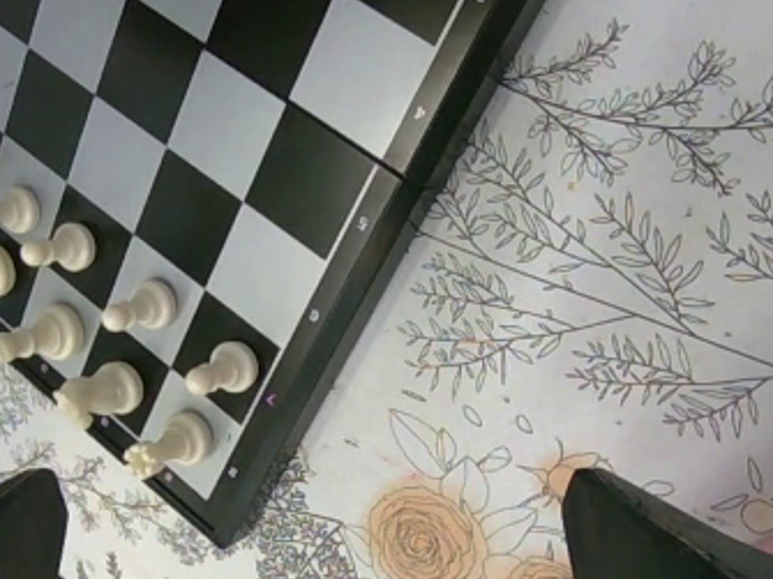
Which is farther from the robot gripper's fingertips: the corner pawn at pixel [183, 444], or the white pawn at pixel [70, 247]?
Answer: white pawn
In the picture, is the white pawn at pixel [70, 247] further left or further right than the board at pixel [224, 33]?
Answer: left
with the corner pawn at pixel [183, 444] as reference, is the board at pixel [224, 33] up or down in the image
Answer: up
